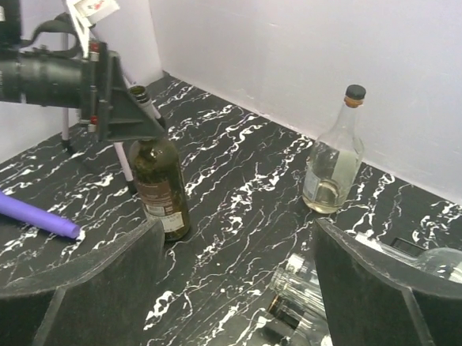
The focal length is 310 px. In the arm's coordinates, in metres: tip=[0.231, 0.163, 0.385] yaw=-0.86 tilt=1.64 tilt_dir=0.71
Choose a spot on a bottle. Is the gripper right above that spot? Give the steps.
Bottle: pixel (333, 164)
Going straight down, the gripper lands: below the image
Offset right in the image ≈ 0.162 m
Offset up in the image ≈ 0.311 m
Image right, in the arm's axes = (cos(yaw), sin(yaw)) = (cos(-0.86), sin(-0.86)) = (0.652, -0.758)
Image up, in the arm's axes = (-sin(yaw), cos(yaw)) = (0.758, 0.652)
Move = offset right * image right + offset up * image up = 0.162 * (0.652, -0.758) + 0.311 * (0.758, 0.652) = (0.341, 0.080) m
Target = tip + move = (0.231, 0.163) + (0.341, 0.080) = (0.572, 0.243) m
Length of the move = sqrt(0.341^2 + 0.080^2) = 0.350 m
Lined up (within 0.02 m)? 0.350 >= 0.02, so no
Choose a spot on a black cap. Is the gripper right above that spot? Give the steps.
Black cap: pixel (354, 92)
Going straight down, the gripper lands: below the image
Offset right in the image ≈ 0.172 m
Offset up in the image ≈ 0.333 m
Image right, in the arm's axes = (cos(yaw), sin(yaw)) = (cos(-0.86), sin(-0.86)) = (0.652, -0.758)
Image up, in the arm's axes = (-sin(yaw), cos(yaw)) = (0.758, 0.652)
Move = offset right * image right + offset up * image up = 0.172 * (0.652, -0.758) + 0.333 * (0.758, 0.652) = (0.365, 0.087) m
Target = tip + move = (0.231, 0.163) + (0.365, 0.087) = (0.596, 0.250) m
Length of the move = sqrt(0.365^2 + 0.087^2) = 0.375 m
Lined up (within 0.02 m)? 0.375 >= 0.02, so no
